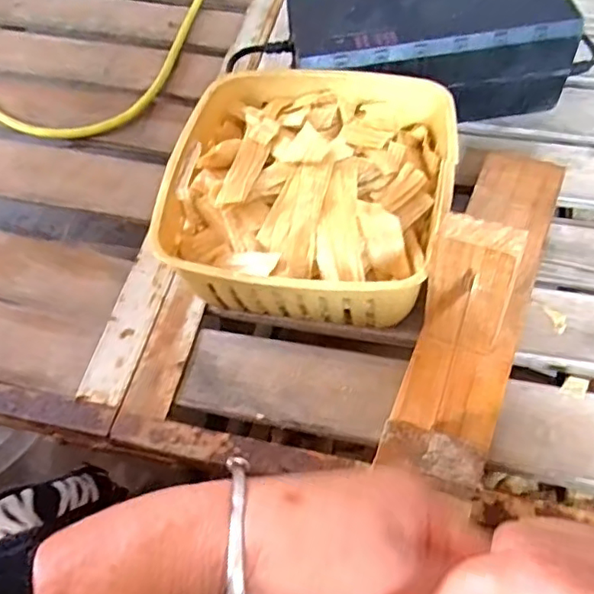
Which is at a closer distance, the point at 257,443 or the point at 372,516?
the point at 372,516

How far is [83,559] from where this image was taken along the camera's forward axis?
20.3cm

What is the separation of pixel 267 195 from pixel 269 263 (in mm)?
57

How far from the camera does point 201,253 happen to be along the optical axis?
1.297 ft

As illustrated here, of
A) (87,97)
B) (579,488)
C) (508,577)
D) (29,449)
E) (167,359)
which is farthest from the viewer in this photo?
(87,97)

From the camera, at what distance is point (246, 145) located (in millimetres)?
403

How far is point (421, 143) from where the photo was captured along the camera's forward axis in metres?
0.42

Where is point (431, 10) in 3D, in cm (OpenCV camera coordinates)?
(10.3, -22.0, 44.5)

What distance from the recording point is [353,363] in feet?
1.31

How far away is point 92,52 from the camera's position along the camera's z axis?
22.82 inches

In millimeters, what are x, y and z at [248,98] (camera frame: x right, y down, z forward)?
(-37, -151, 444)

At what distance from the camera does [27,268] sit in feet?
1.50

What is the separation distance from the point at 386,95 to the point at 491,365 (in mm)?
208

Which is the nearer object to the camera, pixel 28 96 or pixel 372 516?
pixel 372 516

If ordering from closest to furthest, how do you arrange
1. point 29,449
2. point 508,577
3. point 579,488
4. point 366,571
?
point 508,577 → point 366,571 → point 579,488 → point 29,449

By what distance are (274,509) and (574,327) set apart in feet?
0.89

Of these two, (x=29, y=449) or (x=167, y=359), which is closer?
(x=167, y=359)

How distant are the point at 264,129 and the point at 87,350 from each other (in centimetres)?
20.1

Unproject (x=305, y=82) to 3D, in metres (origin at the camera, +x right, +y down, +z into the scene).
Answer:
(0.006, -0.161, 0.438)

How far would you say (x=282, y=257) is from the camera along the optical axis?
36.0 centimetres

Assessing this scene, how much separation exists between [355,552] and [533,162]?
346 millimetres

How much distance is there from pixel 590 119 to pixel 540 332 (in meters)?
0.22

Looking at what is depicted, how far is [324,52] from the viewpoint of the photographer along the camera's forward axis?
0.44m
